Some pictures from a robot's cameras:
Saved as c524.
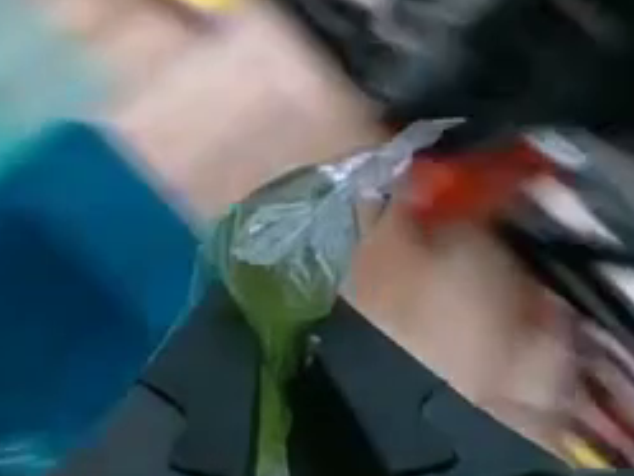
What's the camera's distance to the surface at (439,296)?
65.4 cm

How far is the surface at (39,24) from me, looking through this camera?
49.8 cm

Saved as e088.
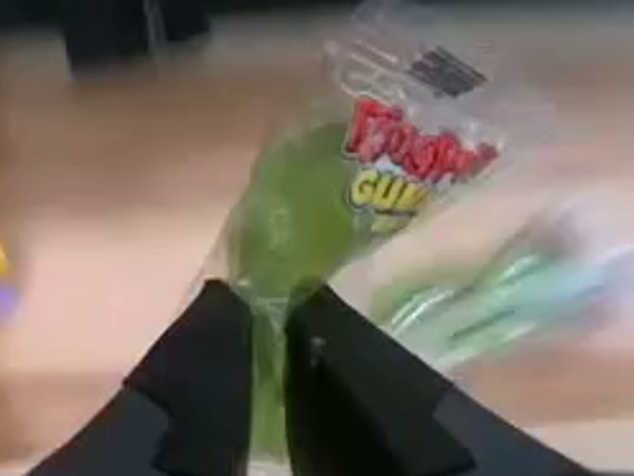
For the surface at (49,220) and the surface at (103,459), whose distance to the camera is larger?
the surface at (49,220)

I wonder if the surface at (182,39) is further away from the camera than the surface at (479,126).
no

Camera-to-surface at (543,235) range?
19.5 cm

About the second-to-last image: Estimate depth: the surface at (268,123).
61.7 cm

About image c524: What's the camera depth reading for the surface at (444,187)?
65.5 cm

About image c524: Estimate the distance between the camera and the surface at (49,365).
39.4 cm

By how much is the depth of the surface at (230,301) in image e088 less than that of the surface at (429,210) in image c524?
56.9 cm

